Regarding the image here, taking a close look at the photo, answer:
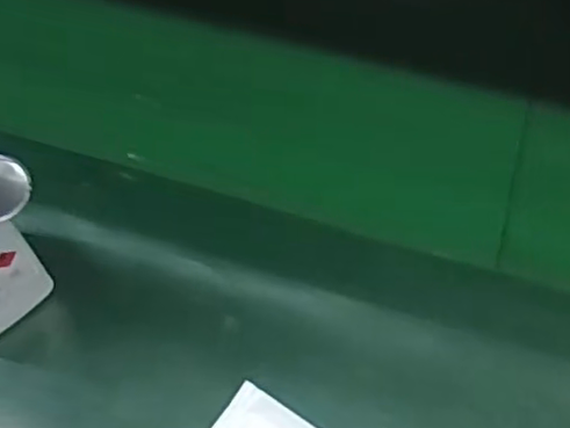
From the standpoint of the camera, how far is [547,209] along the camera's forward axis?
0.41m

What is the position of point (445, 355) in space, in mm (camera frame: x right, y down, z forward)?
(80, 71, 360)

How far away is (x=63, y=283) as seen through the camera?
0.37 meters

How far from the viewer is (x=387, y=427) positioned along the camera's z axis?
1.133ft

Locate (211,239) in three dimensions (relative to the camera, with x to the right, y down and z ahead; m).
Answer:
(-0.040, 0.014, 0.389)

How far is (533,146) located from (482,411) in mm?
174

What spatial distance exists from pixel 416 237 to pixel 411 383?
0.09 meters

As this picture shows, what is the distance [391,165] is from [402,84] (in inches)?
2.71

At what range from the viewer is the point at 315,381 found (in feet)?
1.16

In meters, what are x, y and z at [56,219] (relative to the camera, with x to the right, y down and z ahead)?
(-0.126, 0.003, 0.389)

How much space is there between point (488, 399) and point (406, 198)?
0.13m

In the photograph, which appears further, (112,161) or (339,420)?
(112,161)

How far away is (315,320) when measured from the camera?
36.7 cm

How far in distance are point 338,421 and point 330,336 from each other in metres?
0.04

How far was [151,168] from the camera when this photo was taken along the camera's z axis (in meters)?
0.42

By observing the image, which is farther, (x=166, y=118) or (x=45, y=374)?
(x=166, y=118)

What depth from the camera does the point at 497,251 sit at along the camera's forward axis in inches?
15.74

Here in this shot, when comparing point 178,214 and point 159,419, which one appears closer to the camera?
point 159,419

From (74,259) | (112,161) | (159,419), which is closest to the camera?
(159,419)

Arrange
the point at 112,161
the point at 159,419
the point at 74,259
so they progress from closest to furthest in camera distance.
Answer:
1. the point at 159,419
2. the point at 74,259
3. the point at 112,161

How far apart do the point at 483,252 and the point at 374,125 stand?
0.372ft

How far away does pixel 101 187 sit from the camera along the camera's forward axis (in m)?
0.41

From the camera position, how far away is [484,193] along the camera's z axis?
0.43 m
